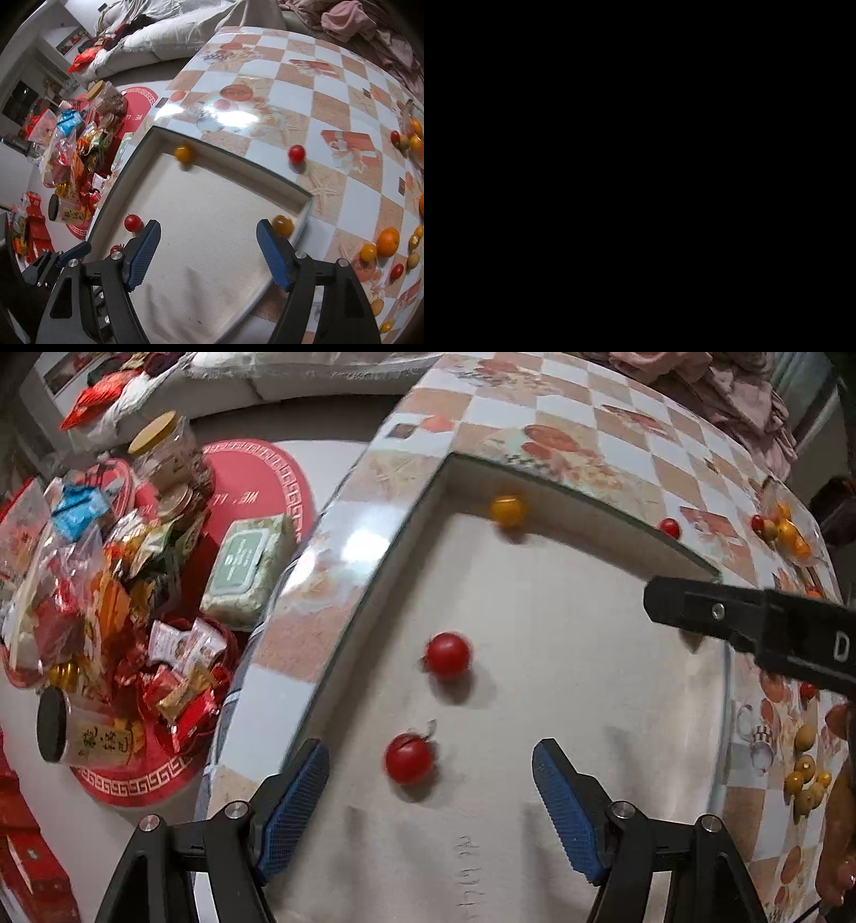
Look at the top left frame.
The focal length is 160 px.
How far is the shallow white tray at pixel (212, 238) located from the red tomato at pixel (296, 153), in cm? 12.8cm
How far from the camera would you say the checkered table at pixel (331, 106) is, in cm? 17.0cm
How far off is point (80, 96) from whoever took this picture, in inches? 24.7in
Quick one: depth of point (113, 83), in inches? 60.4in
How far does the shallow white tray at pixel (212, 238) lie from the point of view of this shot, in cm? 16.6cm
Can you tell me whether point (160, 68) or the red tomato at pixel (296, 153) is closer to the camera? the red tomato at pixel (296, 153)
